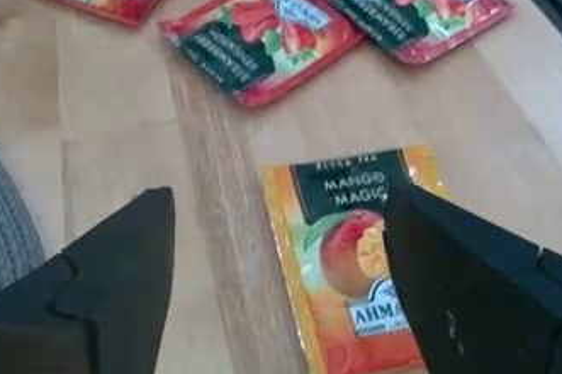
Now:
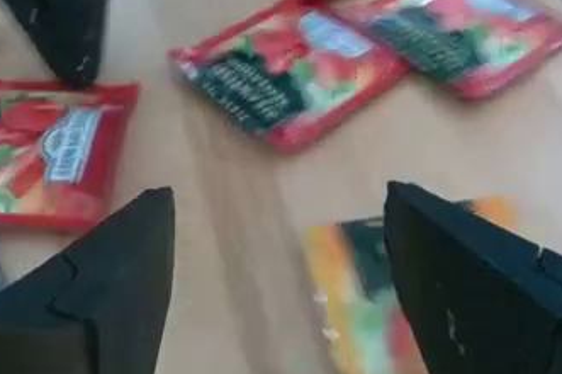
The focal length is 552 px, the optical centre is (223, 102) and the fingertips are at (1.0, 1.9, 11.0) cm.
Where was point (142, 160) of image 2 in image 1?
[134, 113]
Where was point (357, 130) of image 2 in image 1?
[314, 90]
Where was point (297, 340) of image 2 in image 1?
[253, 254]
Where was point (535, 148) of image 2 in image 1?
[461, 108]
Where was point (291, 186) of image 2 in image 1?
[255, 135]
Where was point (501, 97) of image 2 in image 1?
[439, 64]
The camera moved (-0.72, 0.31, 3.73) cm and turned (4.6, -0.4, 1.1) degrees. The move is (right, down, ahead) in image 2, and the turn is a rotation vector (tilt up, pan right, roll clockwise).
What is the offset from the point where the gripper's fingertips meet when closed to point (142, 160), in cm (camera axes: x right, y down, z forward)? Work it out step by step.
Same point in image 1: (134, 113)
Lens distortion: small
With the camera's turn undone = (134, 113) rotated by (-4.6, 0.4, -1.1) degrees = (138, 159)
Disparity in x = 138 − 142 = -4 px, too small to triangulate
Estimated depth ≈ 18.7 cm
Right of the camera = (x − centre x) × depth ÷ focal length = (142 − 223) × 18.7 ÷ 552 = -2.7 cm
Down from the camera = (y − centre y) × depth ÷ focal length = (160 − 102) × 18.7 ÷ 552 = 2.0 cm
From the fingertips = (right, down, depth) − fingertips = (-2.7, 2.0, 18.7) − (1.0, 1.9, 11.0) = (-3.7, 0.1, 7.7) cm
Between the fingers? no
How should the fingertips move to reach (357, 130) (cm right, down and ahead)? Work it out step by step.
Same point in image 1: (314, 90)
Lens distortion: small
With the camera's turn undone = (314, 90) rotated by (-4.6, 0.4, -1.1) degrees = (318, 133)
Disparity in x = 318 − 357 = -39 px
Pixels from centre = 318 − 223 = 95 px
Depth = (focal length × move right − pixels from centre × move ahead) ÷ disparity = (552 × (-0.72) − 95 × 3.73) ÷ (-39) = (-397.44 − 354.35) ÷ (-39) = -751.79 ÷ (-39) = 19.3 cm
Right of the camera = (x − centre x) × depth ÷ focal length = (357 − 223) × 19.3 ÷ 552 = 4.7 cm
Down from the camera = (y − centre y) × depth ÷ focal length = (130 − 102) × 19.3 ÷ 552 = 1.0 cm
From the fingertips = (right, down, depth) − fingertips = (4.7, 1.0, 19.3) − (1.0, 1.9, 11.0) = (3.7, -0.9, 8.3) cm
Between the fingers? no
